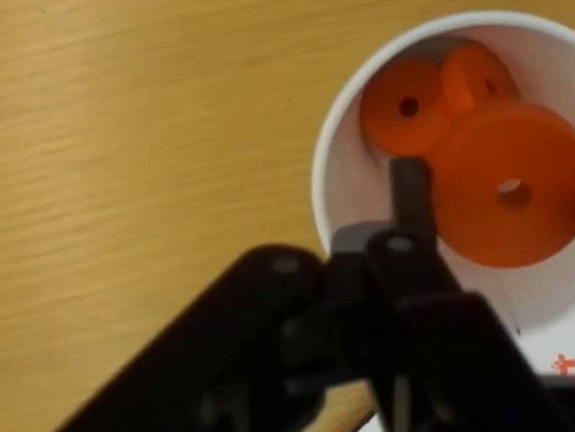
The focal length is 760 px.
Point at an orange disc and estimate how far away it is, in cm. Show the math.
Pixel: (514, 163)
Endpoints: (504, 101), (522, 266)
Size in the image = √((522 - 504)² + (266 - 101)²) = 166 px
Physical size ≈ 3.6 cm
Distance from the camera = focal length · physical size / size in the image = 760 · 3.6 / 166 = 16.5 cm
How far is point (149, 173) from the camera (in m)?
0.31
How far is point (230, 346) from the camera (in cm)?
9.9
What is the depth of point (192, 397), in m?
0.09
